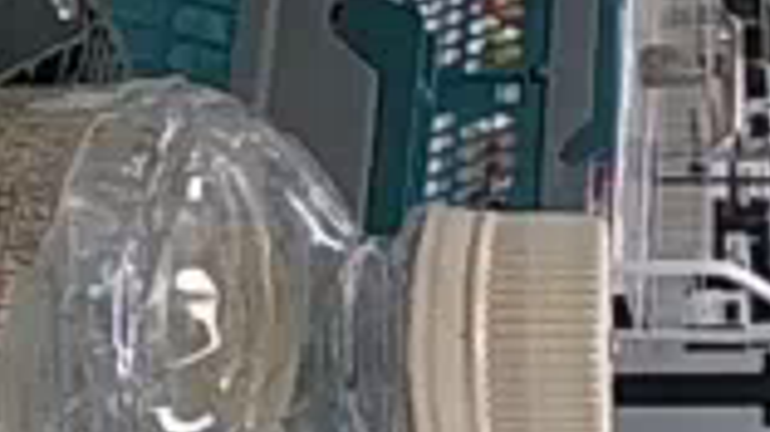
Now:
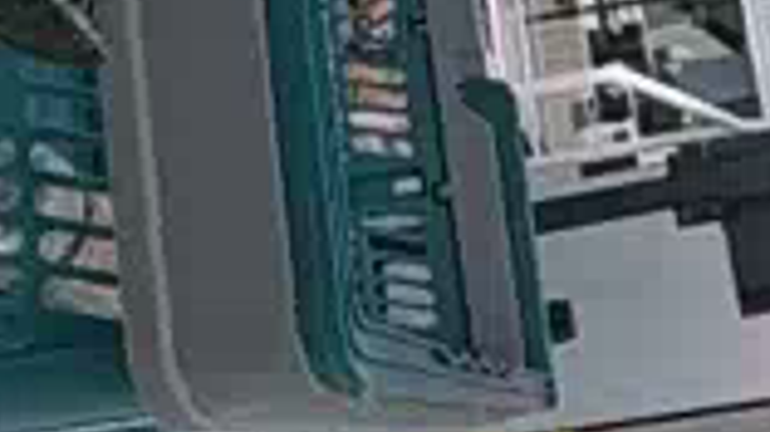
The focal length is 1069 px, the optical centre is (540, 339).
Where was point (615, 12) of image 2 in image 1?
[746, 186]
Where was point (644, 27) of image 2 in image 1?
out of view
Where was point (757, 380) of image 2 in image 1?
out of view
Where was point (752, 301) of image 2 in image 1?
out of view
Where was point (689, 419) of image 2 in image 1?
out of view
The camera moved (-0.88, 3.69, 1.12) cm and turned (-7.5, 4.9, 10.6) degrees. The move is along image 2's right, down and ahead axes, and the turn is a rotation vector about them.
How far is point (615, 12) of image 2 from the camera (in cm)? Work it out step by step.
Match in image 1: (746, 186)
Lens distortion: small
Without the rotation = (746, 186) rotated by (7.5, -4.9, -10.6) degrees = (612, 15)
Shift in x = 612 - 615 = -3 px, too small to triangulate
Depth by eye: about 890.0 cm
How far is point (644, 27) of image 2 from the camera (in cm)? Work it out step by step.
Match in image 1: out of view, so can't triangulate
Depth by eye: about 884.0 cm
